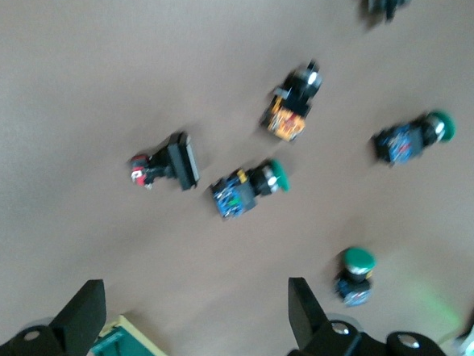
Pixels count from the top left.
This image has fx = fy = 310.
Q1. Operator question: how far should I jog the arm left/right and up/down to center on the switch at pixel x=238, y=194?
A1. right by 0.033m, up by 0.016m

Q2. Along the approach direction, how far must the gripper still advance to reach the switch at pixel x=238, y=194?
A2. 0.160m

